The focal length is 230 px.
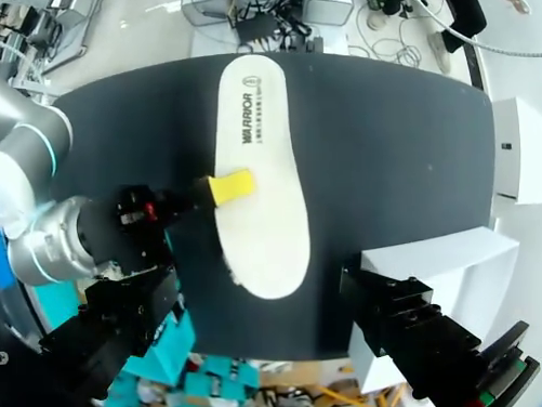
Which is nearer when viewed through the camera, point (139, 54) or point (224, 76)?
point (224, 76)

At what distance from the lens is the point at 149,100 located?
0.369m

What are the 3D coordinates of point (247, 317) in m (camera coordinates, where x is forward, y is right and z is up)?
(0.454, -0.049, -0.249)

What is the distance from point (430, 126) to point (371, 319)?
1.491 feet

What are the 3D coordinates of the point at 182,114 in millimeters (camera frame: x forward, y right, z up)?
(374, -161, 163)

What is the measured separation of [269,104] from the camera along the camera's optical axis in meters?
0.203

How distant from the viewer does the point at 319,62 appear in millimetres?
350

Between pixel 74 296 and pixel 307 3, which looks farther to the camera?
pixel 307 3

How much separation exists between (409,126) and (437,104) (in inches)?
4.06

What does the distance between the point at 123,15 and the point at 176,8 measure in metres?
0.448

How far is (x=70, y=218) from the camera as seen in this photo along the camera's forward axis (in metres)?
0.167

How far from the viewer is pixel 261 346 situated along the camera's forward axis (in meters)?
0.472

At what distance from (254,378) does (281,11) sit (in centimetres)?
208.1

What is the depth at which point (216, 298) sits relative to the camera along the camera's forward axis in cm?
44.5

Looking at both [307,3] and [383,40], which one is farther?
[383,40]

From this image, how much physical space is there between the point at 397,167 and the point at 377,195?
6.9 centimetres

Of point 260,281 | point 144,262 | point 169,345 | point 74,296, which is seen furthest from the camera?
point 74,296

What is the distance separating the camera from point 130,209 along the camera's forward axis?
0.525ft

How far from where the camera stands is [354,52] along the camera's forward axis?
1.004 meters

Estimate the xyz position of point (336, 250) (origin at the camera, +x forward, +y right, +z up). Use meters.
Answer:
(0.418, 0.126, -0.090)

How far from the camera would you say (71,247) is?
0.537 ft

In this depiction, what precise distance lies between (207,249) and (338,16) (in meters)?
1.133

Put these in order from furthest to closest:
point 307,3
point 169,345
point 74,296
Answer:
point 307,3
point 74,296
point 169,345
